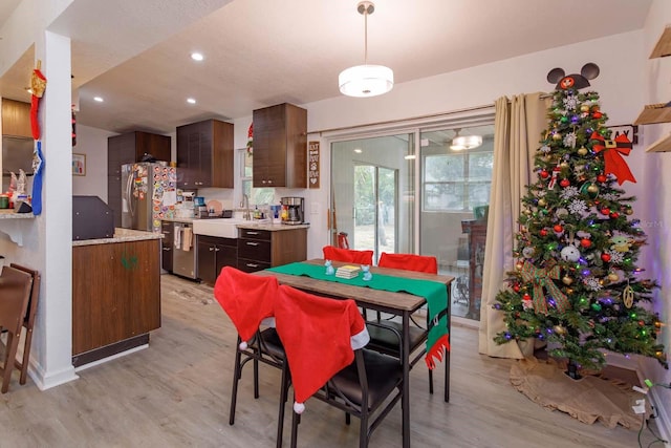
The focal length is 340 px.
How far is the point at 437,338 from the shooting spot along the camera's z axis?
191 cm

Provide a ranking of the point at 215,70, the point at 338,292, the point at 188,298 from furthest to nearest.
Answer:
the point at 188,298
the point at 215,70
the point at 338,292

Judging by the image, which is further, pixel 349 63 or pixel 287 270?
pixel 349 63

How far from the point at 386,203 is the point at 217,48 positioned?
2.38m

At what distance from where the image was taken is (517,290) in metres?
2.50

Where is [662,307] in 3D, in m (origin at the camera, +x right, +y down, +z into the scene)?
(2.03, 0.52, 2.10)

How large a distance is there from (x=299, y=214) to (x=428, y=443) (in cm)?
329

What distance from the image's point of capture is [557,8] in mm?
2334

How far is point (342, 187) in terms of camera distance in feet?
14.7

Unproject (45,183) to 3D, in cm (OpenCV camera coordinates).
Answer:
(-192, -27, 225)

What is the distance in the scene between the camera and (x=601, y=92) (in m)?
2.72

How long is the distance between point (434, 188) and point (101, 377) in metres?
3.38

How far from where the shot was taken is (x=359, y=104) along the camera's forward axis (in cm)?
405

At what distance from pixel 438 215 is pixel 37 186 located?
3442 mm

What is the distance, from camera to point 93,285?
99.6 inches

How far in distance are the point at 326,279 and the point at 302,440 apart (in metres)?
0.87

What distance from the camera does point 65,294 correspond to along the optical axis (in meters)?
2.32

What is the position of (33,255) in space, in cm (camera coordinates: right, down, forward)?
(-218, 23, 245)

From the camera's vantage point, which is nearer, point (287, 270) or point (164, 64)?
point (287, 270)

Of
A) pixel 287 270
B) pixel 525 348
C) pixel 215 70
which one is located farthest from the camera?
pixel 215 70

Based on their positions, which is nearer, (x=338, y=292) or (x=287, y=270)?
(x=338, y=292)

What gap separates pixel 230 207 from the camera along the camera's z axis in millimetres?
5699

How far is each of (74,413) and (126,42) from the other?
2.44 metres
